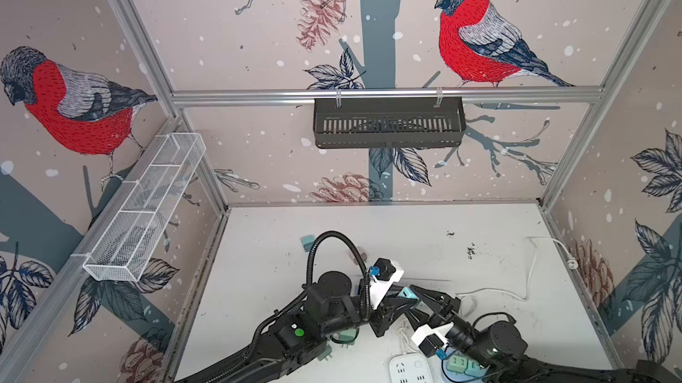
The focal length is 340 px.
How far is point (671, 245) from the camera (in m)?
0.731
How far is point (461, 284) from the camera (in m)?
0.981
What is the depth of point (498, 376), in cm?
60.8
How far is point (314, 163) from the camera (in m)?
1.153
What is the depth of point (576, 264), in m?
1.092
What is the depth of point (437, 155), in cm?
113.9
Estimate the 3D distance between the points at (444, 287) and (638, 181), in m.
0.536
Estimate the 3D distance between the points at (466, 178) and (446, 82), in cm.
36.8
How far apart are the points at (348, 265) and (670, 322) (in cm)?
80.2
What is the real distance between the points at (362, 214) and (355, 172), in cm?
16.1
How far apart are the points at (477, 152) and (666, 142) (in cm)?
48.5
